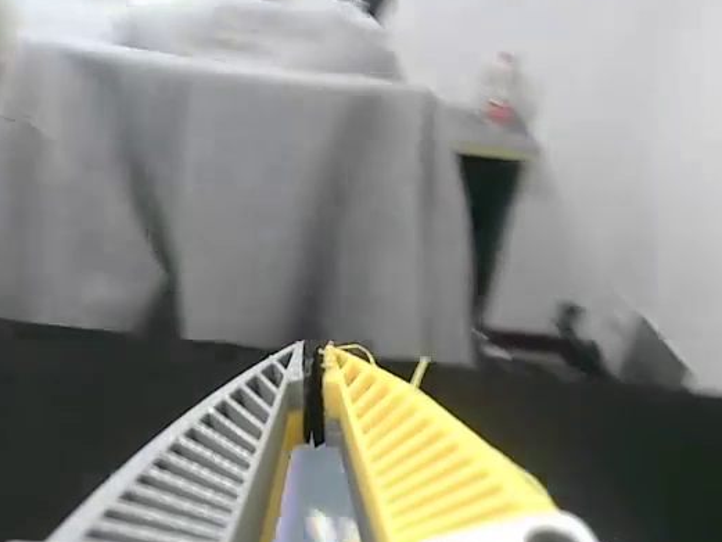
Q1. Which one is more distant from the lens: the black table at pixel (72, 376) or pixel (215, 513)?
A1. black table at pixel (72, 376)

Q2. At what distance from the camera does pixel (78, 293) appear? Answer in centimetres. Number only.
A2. 68.9

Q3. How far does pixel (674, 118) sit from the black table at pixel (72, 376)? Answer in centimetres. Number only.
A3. 143.1

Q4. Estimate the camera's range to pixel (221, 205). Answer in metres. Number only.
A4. 0.673

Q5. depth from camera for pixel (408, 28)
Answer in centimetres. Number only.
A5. 192.2

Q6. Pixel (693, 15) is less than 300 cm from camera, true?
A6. yes

